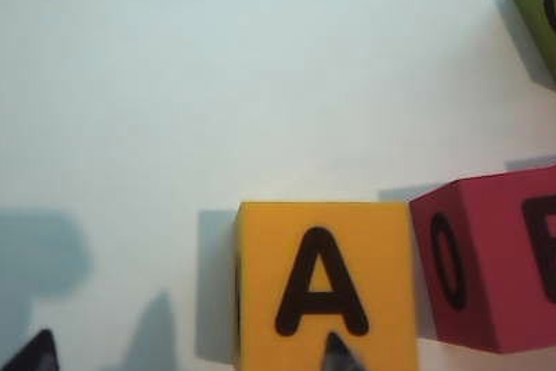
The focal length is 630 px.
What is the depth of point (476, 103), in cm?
25.2
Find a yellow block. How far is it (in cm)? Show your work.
Pixel: (295, 248)
Edge pixels: (237, 292), (412, 292)
Size in pixels = 412 - 237 = 175 px
Actual size ≈ 5.0 cm
Distance from the camera = focal length · actual size / size in pixels = 630 · 5.0 / 175 = 18.0 cm
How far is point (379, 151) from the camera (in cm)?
24.4
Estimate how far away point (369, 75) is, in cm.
25.3
